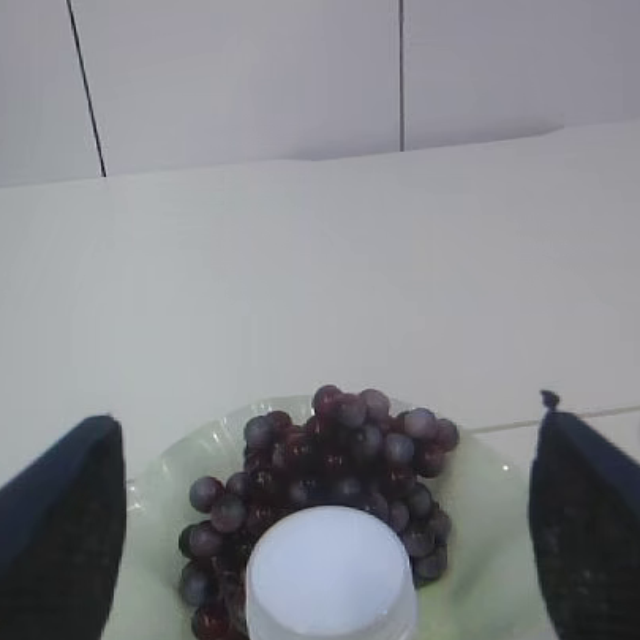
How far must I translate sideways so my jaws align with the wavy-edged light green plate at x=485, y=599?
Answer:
0.081 metres right
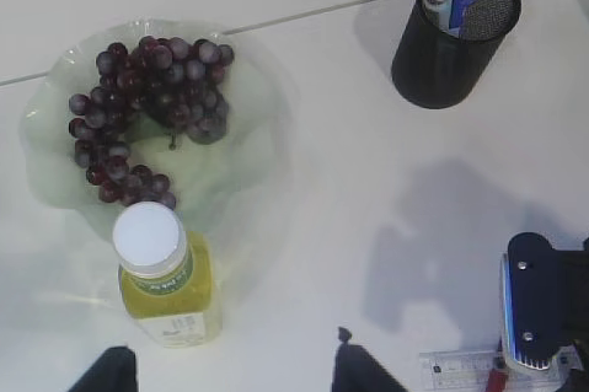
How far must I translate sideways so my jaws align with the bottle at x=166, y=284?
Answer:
0.038 metres left
